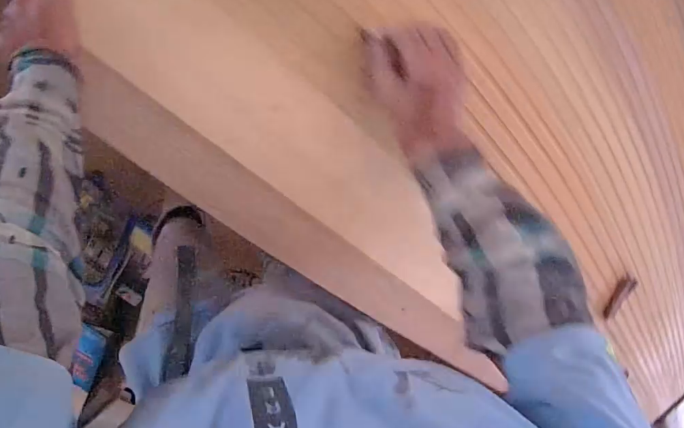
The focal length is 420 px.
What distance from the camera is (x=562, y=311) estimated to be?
325 millimetres

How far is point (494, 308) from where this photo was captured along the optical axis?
34.7cm

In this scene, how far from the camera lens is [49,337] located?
0.682 feet

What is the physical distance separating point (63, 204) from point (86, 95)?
5.69 inches

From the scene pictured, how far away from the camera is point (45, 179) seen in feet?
0.79

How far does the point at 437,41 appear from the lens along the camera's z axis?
0.34 meters

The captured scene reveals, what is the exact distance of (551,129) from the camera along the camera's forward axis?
472mm

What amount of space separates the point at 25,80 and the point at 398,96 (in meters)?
0.33

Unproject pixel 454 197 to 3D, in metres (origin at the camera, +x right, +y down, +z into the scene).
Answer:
(0.099, -0.015, 0.359)

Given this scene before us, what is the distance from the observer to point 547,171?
0.50 m

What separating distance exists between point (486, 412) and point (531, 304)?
122 millimetres

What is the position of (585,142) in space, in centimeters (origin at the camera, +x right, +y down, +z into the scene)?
(33.0, -9.4, 49.2)

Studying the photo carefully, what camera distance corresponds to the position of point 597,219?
56.2cm

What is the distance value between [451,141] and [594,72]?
26.2 cm

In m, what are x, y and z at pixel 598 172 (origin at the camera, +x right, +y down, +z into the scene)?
(0.370, -0.057, 0.518)

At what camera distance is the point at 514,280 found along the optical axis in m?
0.34
